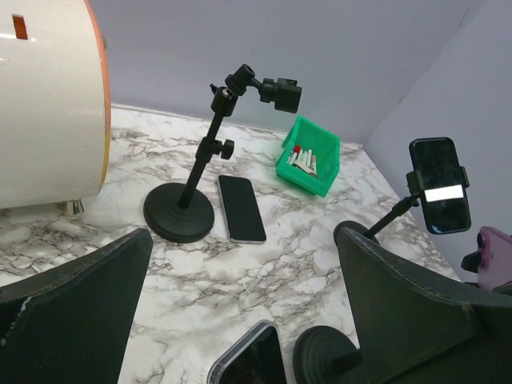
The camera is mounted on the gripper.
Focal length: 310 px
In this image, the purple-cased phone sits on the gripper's right.
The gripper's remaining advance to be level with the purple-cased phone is 58 millimetres.
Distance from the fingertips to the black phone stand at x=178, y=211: 353 millimetres.
